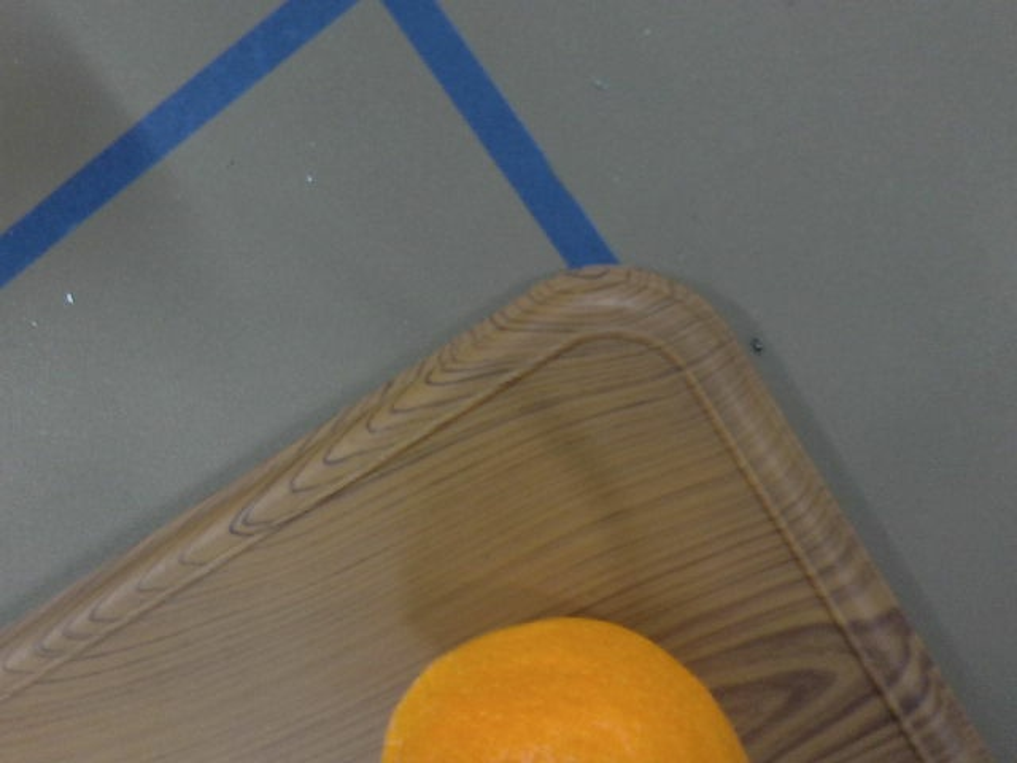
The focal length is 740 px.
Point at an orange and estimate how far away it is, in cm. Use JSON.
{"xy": [566, 700], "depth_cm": 12.4}
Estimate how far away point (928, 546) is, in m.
0.171
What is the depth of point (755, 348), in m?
0.168
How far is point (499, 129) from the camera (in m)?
0.168
